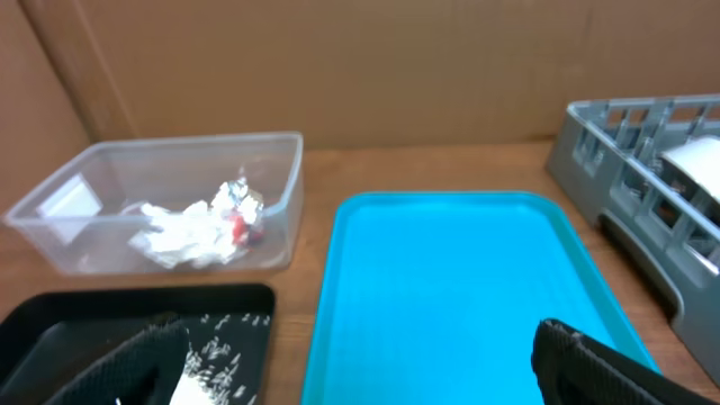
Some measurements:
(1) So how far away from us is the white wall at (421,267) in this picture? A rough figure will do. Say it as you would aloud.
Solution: Not found.
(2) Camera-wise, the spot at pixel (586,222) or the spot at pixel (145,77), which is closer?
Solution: The spot at pixel (586,222).
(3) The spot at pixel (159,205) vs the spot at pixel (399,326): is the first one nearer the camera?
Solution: Nope.
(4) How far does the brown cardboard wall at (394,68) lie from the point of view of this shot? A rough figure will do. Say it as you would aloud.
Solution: Sixty-one centimetres.
